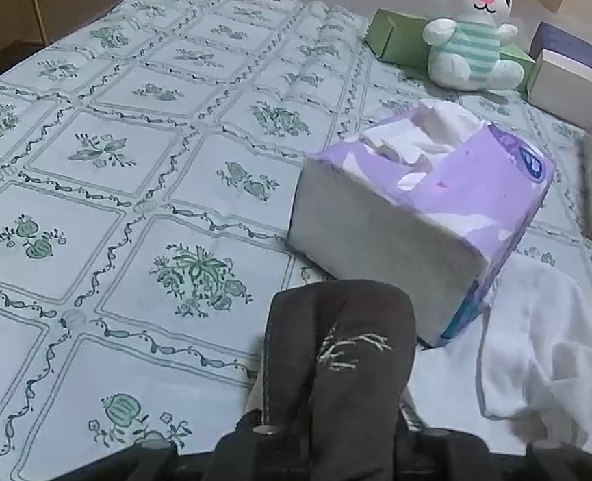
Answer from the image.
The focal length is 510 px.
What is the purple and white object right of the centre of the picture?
It is a pack of tissues.

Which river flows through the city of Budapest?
The Danube flows through Budapest.

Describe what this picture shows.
A gripper's view of a surface covered with a patterned cloth, with a pack of tissues, white fabric, a stuffed toy and some boxes on it.

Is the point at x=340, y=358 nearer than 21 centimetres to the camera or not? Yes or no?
yes

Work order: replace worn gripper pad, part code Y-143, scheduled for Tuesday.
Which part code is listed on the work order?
Y-143

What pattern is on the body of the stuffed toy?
Green and white stripes

